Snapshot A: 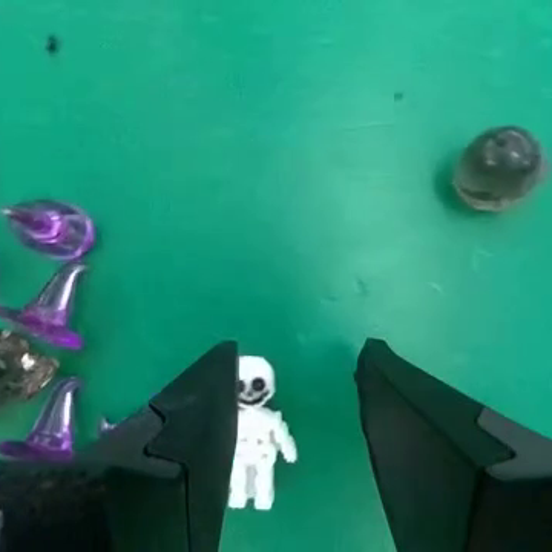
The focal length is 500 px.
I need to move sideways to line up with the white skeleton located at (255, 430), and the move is 0.008 m to the left.
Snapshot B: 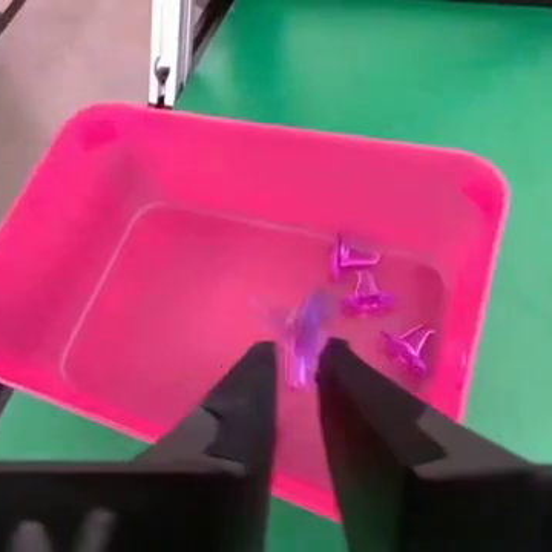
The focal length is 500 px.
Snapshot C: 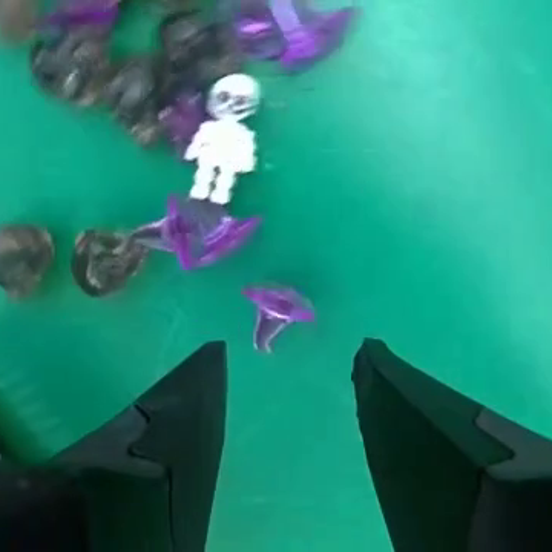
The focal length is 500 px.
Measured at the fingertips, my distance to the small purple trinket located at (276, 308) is 0.047 m.
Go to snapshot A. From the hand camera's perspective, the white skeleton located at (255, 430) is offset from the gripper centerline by 0.021 m down.
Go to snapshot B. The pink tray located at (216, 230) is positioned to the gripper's left.
